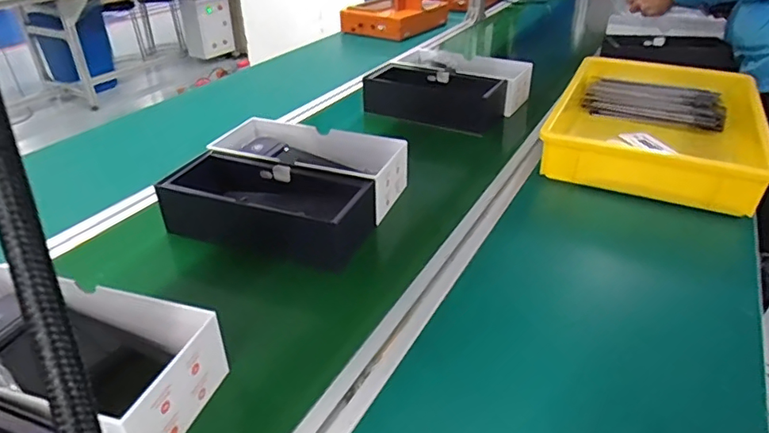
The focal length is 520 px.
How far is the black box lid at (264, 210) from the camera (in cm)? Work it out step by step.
Opposite edges: (155, 186), (375, 227)
Actual span ≈ 28.7 cm
Span in the image = √((375 - 155)² + (227 - 186)²) = 224 px
Depth = focal length × actual span / span in the image = 520 × 28.7 / 224 = 66.6 cm
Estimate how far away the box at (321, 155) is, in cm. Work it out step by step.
Opposite edges: (246, 120), (404, 191)
Actual span ≈ 25.2 cm
Span in the image = √((404 - 246)² + (191 - 120)²) = 173 px
Depth = focal length × actual span / span in the image = 520 × 25.2 / 173 = 75.7 cm
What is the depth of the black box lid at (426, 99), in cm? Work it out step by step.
Opposite edges: (363, 87), (504, 109)
Actual span ≈ 27.7 cm
Span in the image = √((504 - 363)² + (109 - 87)²) = 143 px
Depth = focal length × actual span / span in the image = 520 × 27.7 / 143 = 100.7 cm
